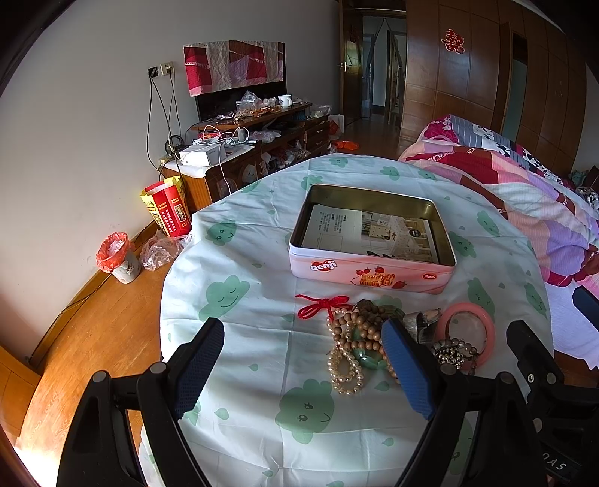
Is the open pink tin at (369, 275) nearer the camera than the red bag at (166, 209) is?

Yes.

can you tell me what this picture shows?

a two-jawed gripper is over a pile of beads and bangles next to an open pink tin on a cloth-covered table, with a bed and a cluttered tv stand in the room behind.

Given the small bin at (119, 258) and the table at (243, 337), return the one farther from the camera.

small bin

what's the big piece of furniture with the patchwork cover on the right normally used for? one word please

sleeping

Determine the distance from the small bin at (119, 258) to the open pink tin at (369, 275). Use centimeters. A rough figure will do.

121

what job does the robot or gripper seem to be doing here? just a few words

putting jewelry into a tin

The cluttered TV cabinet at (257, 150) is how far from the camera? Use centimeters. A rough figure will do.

127

